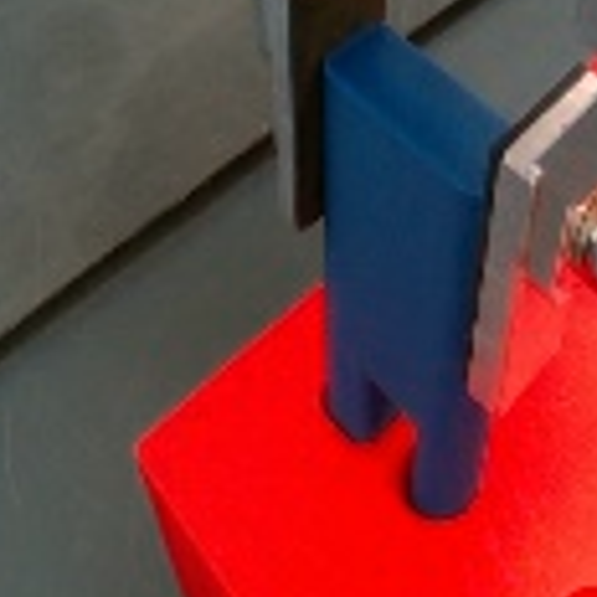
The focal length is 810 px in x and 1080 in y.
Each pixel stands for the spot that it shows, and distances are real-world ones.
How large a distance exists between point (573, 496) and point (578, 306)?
4.5cm

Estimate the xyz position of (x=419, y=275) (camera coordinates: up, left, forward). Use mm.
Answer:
(3, -21, 142)

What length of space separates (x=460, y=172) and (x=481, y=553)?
0.068 metres

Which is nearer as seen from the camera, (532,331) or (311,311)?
(532,331)

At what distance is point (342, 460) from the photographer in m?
0.184

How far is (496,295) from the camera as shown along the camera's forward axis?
0.124 m

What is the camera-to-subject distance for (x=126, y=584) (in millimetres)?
232

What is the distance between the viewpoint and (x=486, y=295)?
0.127 meters

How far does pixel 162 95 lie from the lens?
318mm

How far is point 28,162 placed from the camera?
0.972 ft

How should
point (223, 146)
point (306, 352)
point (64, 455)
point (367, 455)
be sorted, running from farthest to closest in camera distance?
point (223, 146) → point (64, 455) → point (306, 352) → point (367, 455)

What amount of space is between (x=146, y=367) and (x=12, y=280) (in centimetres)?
5.4

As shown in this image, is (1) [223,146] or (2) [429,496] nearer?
(2) [429,496]

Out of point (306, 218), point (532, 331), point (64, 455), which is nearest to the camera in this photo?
point (532, 331)

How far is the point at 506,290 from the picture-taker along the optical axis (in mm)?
121

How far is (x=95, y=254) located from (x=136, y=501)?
0.084 meters

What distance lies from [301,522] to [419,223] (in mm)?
64

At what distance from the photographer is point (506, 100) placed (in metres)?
0.344

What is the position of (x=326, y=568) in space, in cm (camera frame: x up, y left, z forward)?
(-4.3, -0.6, 16.9)

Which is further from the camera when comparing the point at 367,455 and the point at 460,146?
the point at 367,455

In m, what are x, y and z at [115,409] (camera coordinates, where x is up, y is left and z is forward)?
(-0.028, 0.060, 0.271)

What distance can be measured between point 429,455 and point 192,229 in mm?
175

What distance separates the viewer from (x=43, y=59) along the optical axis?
0.988 feet
